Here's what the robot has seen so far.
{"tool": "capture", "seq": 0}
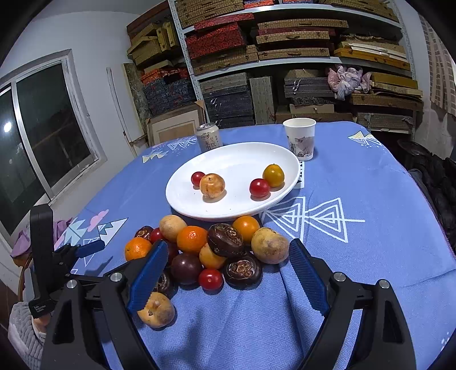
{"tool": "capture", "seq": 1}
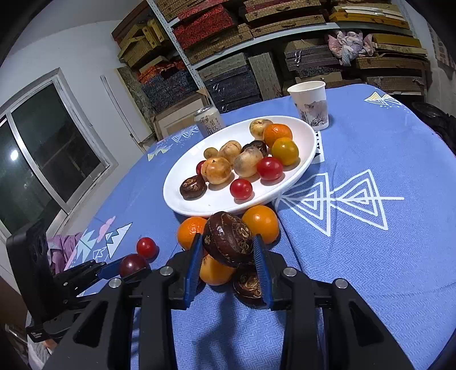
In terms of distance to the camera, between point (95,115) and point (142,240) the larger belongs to point (95,115).
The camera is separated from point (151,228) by 27.5 cm.
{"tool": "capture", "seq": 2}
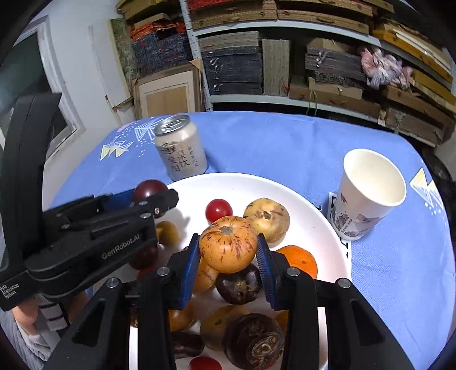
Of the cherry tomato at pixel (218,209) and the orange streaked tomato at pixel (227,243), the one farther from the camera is the cherry tomato.
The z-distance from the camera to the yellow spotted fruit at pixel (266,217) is 15.4 cm.
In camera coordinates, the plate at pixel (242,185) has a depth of 20.0 cm.
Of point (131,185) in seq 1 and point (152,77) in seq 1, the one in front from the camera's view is point (131,185) in seq 1.
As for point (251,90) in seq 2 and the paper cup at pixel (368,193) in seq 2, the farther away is point (251,90) in seq 2.
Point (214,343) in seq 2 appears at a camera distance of 9.1 cm.
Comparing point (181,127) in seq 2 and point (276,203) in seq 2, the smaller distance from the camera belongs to point (276,203) in seq 2.
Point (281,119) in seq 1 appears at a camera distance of 29.6 cm.
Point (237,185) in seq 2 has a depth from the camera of 20.2 cm.
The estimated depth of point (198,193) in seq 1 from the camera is 25.8 cm.
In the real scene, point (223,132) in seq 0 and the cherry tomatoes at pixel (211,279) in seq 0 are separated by 52.6 cm, point to point.
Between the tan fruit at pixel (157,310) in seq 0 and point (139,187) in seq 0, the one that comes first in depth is the tan fruit at pixel (157,310) in seq 0.
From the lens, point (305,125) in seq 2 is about 30.5 cm away.
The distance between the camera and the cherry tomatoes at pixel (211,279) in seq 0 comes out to 17.2 cm.
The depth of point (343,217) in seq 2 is 15.0 cm.
